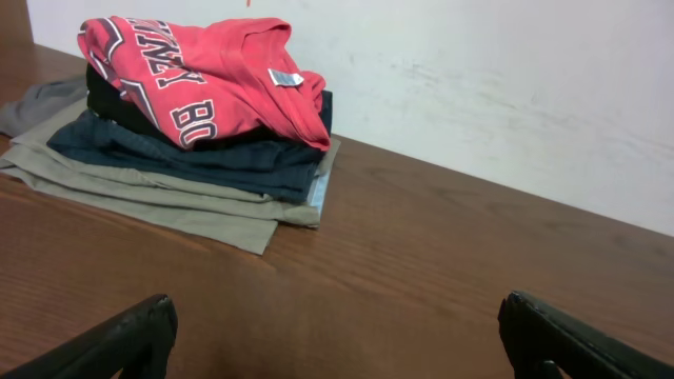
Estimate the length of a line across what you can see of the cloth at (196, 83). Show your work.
Real span ≈ 22.8 cm
Edge pixels: (110, 83), (324, 84)
Span in the image = √((324 − 110)² + (84 − 83)²) = 214 px
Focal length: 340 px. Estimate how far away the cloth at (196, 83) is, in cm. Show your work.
Depth = focal length × real span ÷ span in the image = 340 × 22.8 ÷ 214 = 36.2 cm
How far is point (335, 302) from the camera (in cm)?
30.5
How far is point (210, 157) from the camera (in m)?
0.35
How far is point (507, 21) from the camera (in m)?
0.51
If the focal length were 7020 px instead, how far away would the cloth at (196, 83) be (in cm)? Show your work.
Depth = focal length × real span ÷ span in the image = 7020 × 22.8 ÷ 214 = 747.9 cm
